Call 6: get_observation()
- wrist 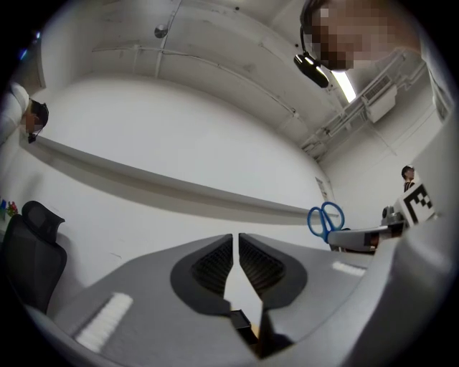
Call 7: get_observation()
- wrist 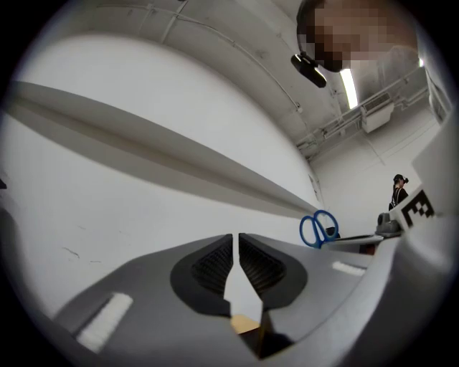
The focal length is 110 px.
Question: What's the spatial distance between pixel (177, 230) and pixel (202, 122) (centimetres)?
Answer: 49.5 centimeters

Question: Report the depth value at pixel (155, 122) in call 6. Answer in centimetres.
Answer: 70.6 centimeters

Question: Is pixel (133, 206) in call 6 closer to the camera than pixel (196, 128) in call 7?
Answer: no

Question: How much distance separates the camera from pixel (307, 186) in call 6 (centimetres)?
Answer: 136.1 centimeters

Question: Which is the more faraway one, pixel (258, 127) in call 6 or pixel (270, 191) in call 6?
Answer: pixel (258, 127) in call 6

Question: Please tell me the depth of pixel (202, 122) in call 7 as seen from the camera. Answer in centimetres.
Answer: 47.2 centimeters

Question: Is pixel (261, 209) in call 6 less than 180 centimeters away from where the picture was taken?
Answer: yes

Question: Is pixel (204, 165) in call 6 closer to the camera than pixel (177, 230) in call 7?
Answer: no

